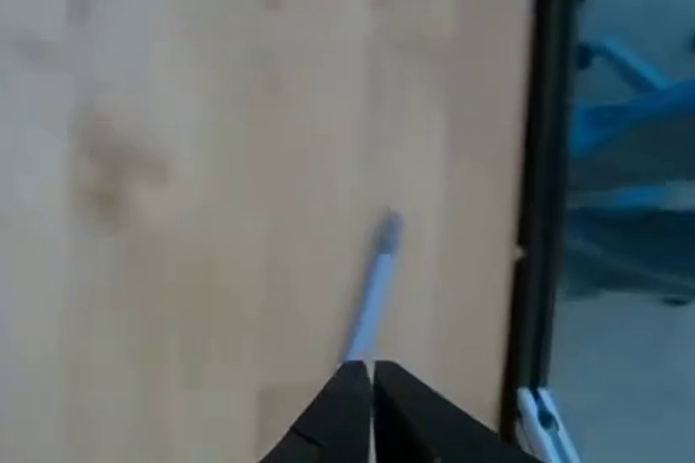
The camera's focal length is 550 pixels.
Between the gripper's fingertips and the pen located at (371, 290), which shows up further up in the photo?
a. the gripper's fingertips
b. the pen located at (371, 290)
b. the pen located at (371, 290)
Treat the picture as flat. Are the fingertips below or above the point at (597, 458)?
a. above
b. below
a. above
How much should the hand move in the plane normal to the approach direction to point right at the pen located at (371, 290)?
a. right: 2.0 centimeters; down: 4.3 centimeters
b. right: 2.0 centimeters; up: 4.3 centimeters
a. right: 2.0 centimeters; down: 4.3 centimeters
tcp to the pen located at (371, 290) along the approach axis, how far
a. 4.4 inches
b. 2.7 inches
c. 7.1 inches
c. 7.1 inches
